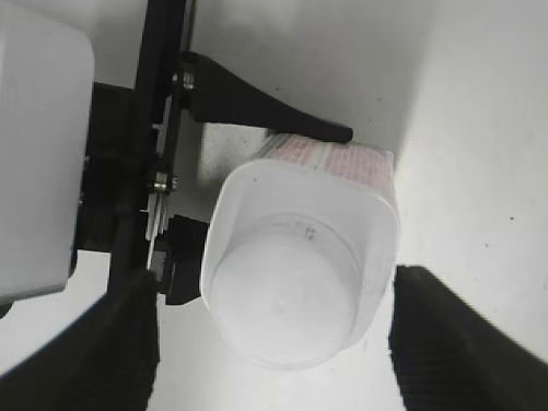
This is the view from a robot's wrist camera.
Answer right or left: where is the cap at (281, 297) relative to the bottle in the photo?
=> left
Is the width of the cap at (281, 297) over 2.5 inches?
=> no
Does the bottle need to move down or up in the image so that it reaches the cap at (281, 297)?
=> down
